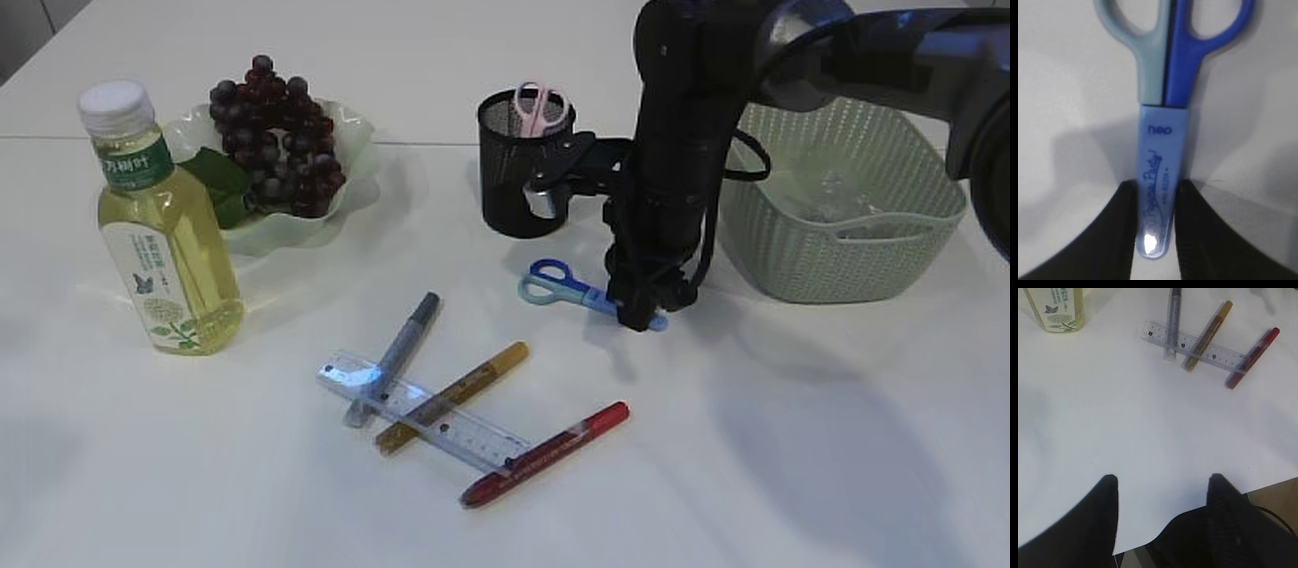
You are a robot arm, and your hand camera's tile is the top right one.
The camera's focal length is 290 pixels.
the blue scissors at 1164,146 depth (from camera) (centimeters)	10
